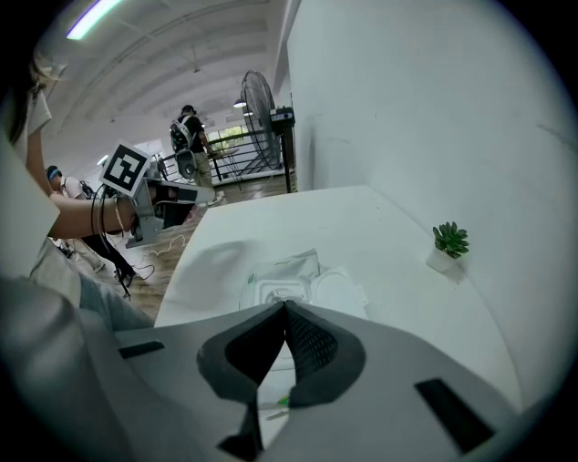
Under 30 cm from the camera, the pack at (280, 275)? Write 1 for yes and 0 for no.
=> 1
Of the spot at (346, 283) and the spot at (344, 127), which sits deeper in the scene?
=> spot at (344, 127)
is the spot at (232, 151) nearer to camera compared to the spot at (335, 182)
Write 1 for yes and 0 for no.
=> 0
Estimate the camera's range to the spot at (170, 238). [cm] Roughly is fine.
=> 154
Quick one: depth of the spot at (341, 166) in cm? Roughly is fine.
=> 65
Say the depth of the spot at (367, 276). [cm] Roughly is fine.
=> 20
How distant is the spot at (341, 166) from the pack at (280, 275) in cm? Roughly is fine.
=> 68
